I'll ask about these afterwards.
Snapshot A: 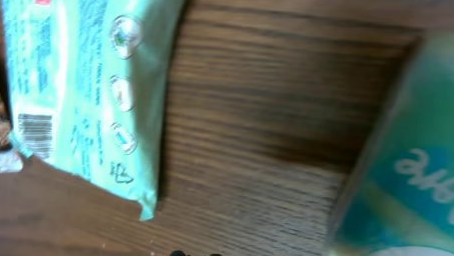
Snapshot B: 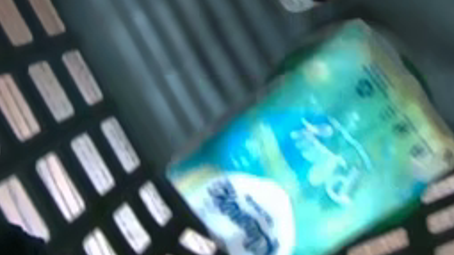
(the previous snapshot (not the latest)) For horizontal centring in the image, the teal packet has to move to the right.
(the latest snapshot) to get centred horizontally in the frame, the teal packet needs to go left.
